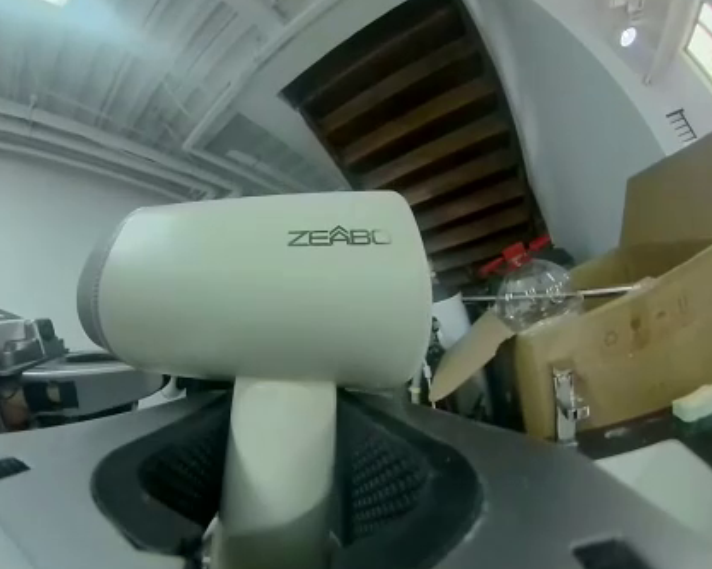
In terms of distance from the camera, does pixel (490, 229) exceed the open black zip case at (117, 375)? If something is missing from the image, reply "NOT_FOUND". NOT_FOUND
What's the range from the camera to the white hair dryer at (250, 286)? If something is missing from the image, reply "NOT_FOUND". 0.07 meters
